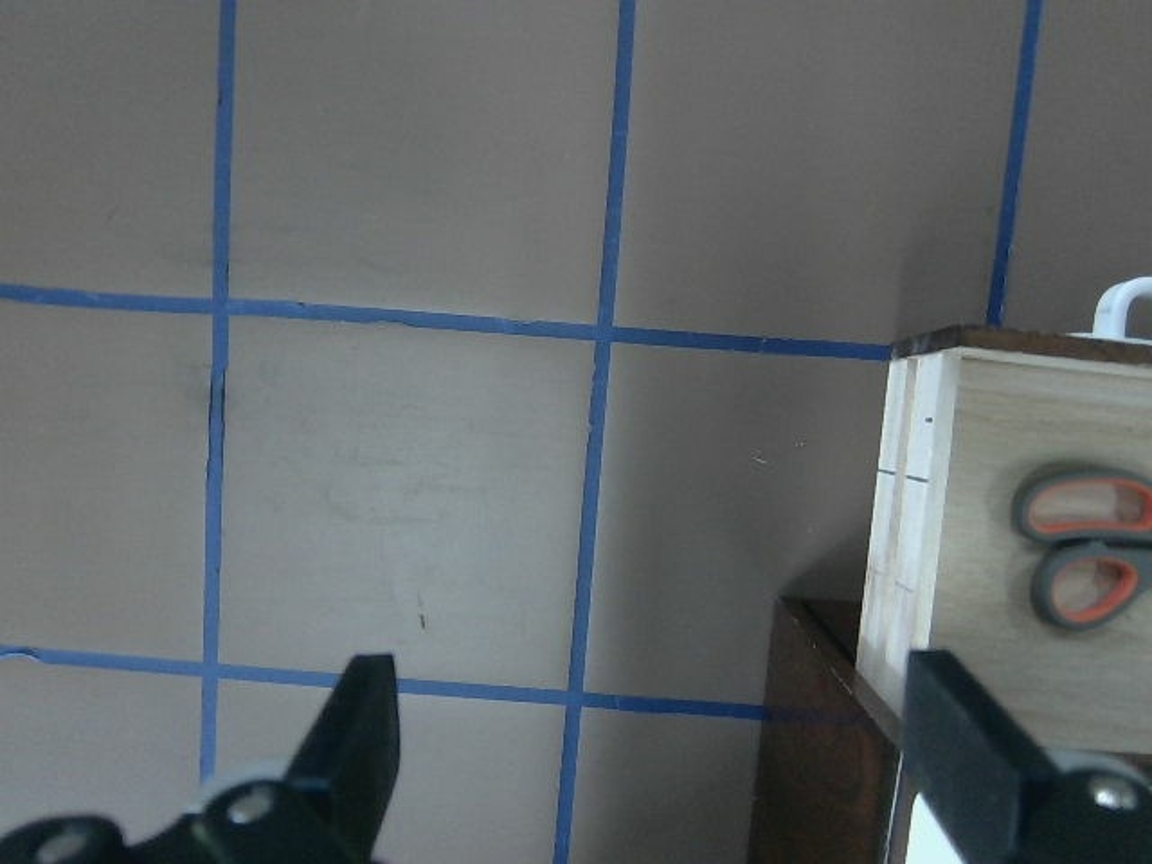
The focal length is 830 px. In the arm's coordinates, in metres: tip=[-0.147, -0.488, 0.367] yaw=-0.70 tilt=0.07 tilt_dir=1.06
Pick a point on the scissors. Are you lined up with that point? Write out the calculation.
Scissors: at (1089, 513)
Where the gripper would land: (609, 505)
Error right in the picture ≈ 0.228 m
Error up in the picture ≈ 0.010 m
Picture right, in the arm's axes = (cos(yaw), sin(yaw)) = (cos(-0.70), sin(-0.70)) = (0.765, -0.644)
Picture up, in the arm's axes = (-sin(yaw), cos(yaw)) = (0.644, 0.765)
Move = error right × picture right + error up × picture up = 0.228 × (0.765, -0.644) + 0.010 × (0.644, 0.765) = (0.181, -0.139) m
Goal = tip + move = (-0.147, -0.488) + (0.181, -0.139) = (0.034, -0.627) m
Distance to move = √(0.181² + (-0.139)²) = 0.228 m
Lined up (within 0.02 m)? 0.228 ≥ 0.02, so no
